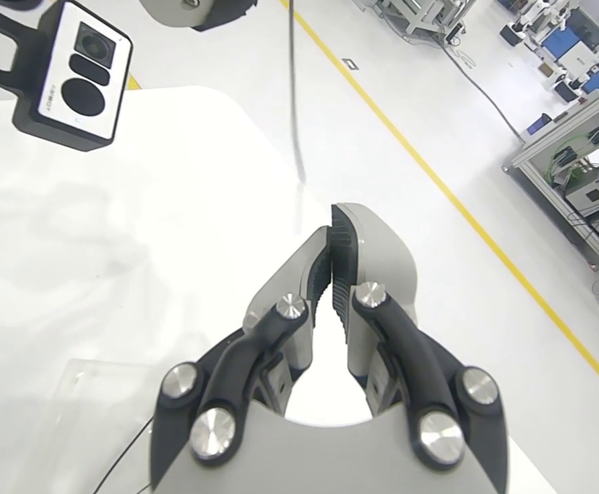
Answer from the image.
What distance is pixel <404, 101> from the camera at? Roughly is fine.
About 2.3 m.
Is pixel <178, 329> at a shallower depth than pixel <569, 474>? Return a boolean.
True
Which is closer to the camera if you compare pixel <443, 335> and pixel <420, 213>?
Going with pixel <443, 335>.
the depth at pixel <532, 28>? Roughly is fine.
The depth is 4.6 m.
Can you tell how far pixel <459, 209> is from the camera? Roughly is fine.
Estimated at 1.9 m.
